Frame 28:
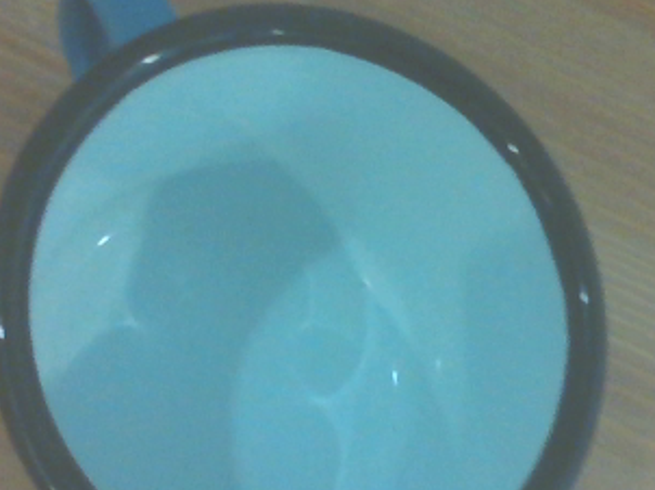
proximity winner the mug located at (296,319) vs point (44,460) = point (44,460)
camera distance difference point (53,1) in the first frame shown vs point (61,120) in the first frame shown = 8.6 cm
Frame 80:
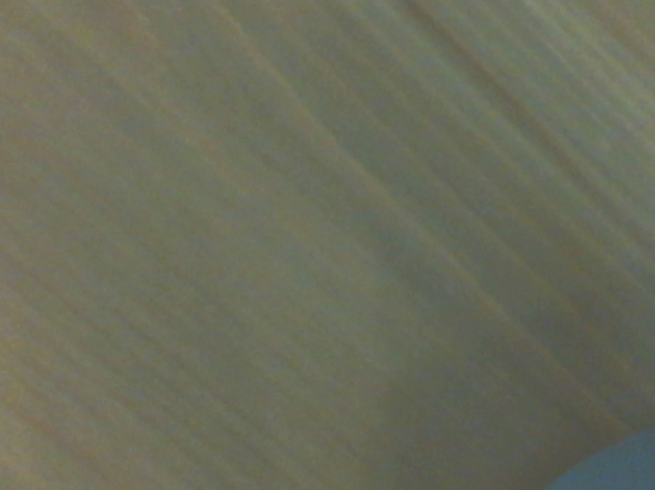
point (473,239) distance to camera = 17.9 cm
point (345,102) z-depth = 17.5 cm
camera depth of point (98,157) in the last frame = 16.7 cm
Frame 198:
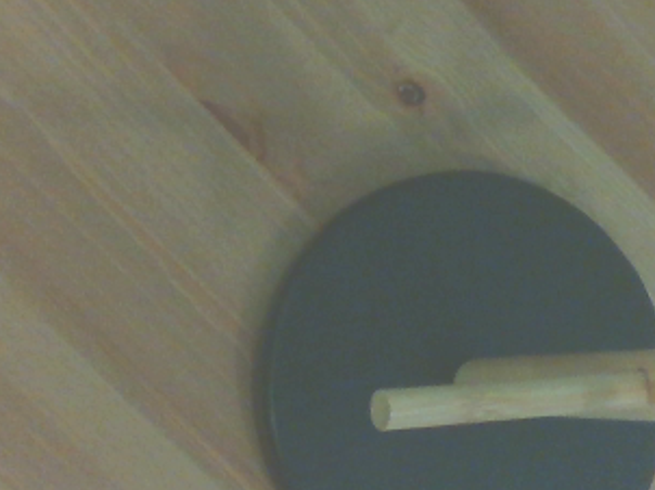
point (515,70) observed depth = 49.8 cm
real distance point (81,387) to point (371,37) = 16.5 cm
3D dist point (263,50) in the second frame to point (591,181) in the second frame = 4.9 cm
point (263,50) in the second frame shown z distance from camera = 17.3 cm
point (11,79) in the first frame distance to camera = 26.2 cm
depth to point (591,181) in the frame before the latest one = 18.4 cm
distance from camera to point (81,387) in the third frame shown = 42.8 cm
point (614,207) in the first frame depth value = 28.7 cm
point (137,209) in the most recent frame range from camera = 44.4 cm
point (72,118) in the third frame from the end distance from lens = 18.2 cm
